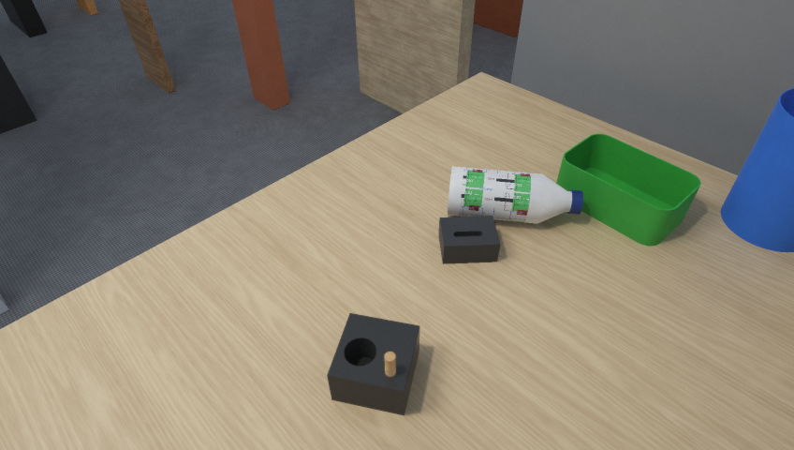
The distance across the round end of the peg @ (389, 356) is 0.01 meters.
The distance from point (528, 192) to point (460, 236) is 0.10 meters.
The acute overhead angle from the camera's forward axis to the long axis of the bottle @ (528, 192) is 80°.
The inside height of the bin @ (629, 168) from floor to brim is 0.06 meters.
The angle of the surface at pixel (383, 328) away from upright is 90°.
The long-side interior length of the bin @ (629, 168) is 0.15 meters.
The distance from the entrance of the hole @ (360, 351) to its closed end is 0.03 meters.
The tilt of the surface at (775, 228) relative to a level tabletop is 89°.
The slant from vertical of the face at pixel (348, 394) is 0°.
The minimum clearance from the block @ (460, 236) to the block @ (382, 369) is 0.12 meters.
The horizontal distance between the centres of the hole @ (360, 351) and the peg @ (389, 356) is 0.04 meters.
